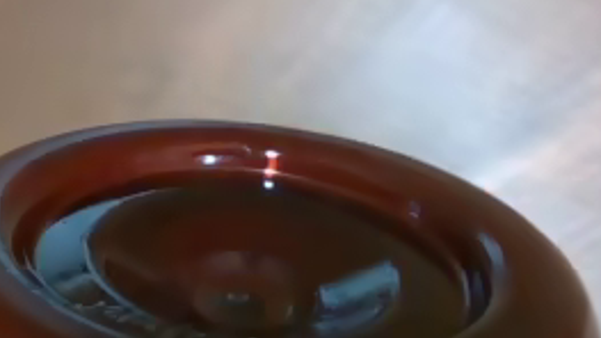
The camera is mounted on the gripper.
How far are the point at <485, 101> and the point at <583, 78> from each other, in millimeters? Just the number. 37
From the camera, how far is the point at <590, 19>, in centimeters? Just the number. 30.5
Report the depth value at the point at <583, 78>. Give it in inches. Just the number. 12.0
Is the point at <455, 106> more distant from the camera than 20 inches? No.
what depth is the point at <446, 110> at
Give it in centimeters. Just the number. 31.0
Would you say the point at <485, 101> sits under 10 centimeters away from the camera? No.
